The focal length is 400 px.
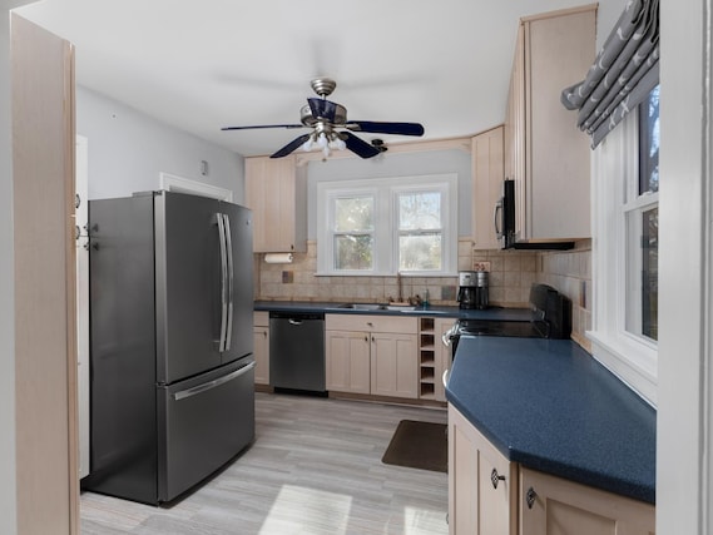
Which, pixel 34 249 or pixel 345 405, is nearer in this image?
pixel 34 249

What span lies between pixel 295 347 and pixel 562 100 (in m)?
3.04

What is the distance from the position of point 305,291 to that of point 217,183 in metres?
1.50

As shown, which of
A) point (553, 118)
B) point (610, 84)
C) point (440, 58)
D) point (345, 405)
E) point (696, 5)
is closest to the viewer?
point (696, 5)

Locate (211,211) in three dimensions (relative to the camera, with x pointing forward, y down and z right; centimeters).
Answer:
(246, -35, -90)

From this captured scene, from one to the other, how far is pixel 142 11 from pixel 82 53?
63cm

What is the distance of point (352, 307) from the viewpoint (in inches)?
156

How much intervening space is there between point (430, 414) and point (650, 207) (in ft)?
8.47

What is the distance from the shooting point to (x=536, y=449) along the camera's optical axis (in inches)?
37.9

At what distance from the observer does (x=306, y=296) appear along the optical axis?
4567 millimetres

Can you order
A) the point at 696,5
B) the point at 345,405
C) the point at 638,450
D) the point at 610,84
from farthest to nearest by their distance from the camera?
the point at 345,405
the point at 610,84
the point at 638,450
the point at 696,5

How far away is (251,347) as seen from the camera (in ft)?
9.48

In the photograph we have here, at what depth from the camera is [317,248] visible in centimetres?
449

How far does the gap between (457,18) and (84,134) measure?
240 centimetres

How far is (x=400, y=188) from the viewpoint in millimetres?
4214

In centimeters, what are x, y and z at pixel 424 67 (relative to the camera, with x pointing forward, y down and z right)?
(244, -122, 41)

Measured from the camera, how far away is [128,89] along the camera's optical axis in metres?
2.67

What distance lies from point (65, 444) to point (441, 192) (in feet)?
12.0

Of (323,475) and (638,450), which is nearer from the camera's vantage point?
(638,450)

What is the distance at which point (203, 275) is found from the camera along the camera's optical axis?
239 centimetres

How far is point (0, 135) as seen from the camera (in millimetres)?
827

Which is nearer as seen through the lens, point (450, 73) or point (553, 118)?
point (553, 118)

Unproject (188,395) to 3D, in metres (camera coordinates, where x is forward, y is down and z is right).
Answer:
(2.27, 0.73, -0.96)
